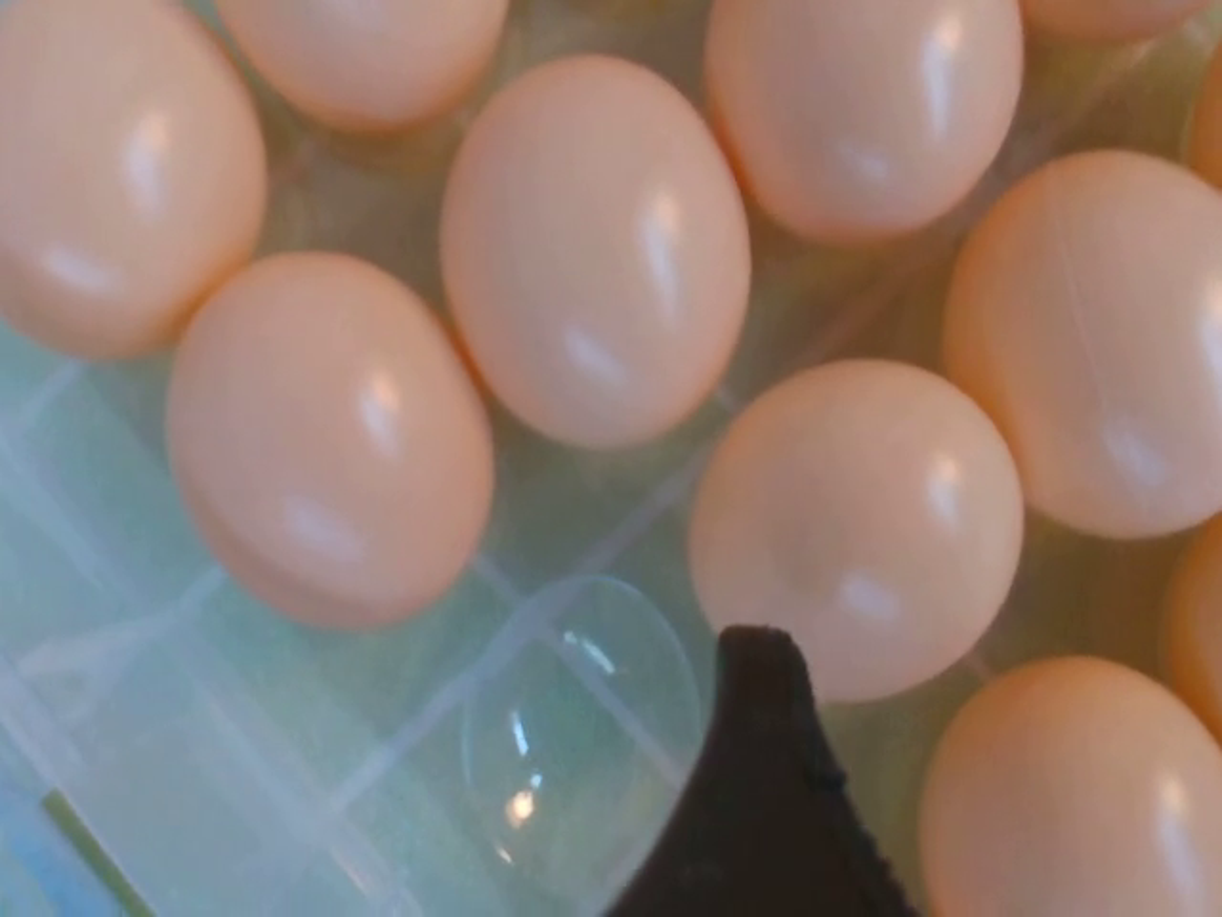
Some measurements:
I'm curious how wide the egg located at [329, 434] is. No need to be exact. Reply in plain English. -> Width-wise, the egg located at [329, 434] comes in at 42 millimeters.
